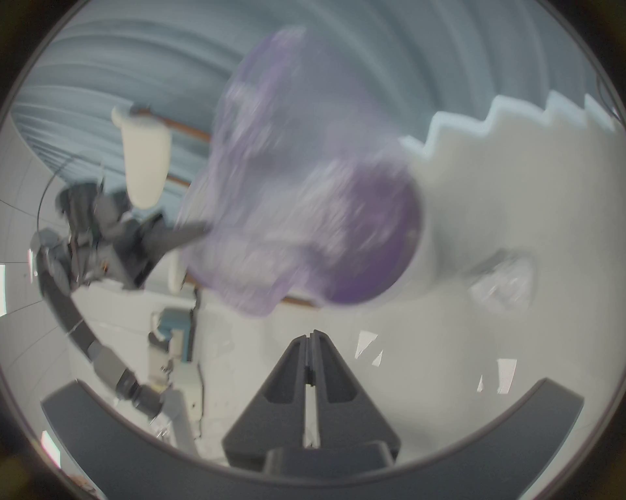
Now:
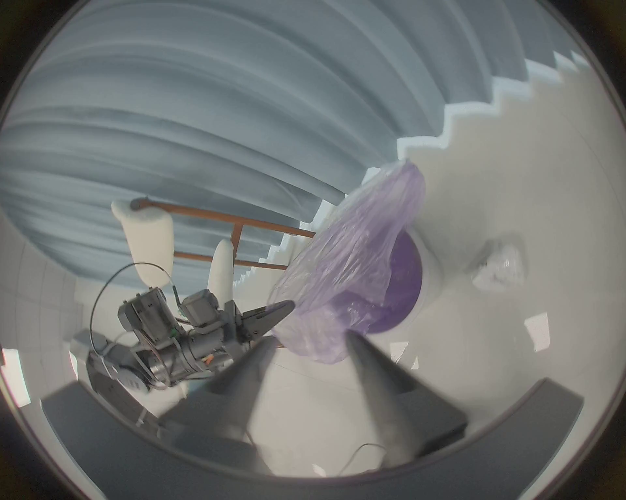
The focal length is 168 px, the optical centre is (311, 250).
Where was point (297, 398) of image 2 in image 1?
[253, 353]
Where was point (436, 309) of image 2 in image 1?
[419, 305]
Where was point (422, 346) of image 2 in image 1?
[390, 341]
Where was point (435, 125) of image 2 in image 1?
[480, 108]
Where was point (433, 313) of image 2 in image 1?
[414, 309]
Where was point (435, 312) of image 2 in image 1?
[417, 308]
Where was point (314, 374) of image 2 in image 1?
[275, 334]
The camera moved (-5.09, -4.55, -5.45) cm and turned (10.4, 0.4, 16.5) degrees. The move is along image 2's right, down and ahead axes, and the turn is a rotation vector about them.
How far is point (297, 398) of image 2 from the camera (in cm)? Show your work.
Same point in image 1: (253, 353)
Lens distortion: too large to triangulate
Depth by eye: about 71.2 cm
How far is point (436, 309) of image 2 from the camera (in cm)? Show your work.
Same point in image 1: (419, 305)
Lens distortion: too large to triangulate
Depth by eye: about 35.8 cm
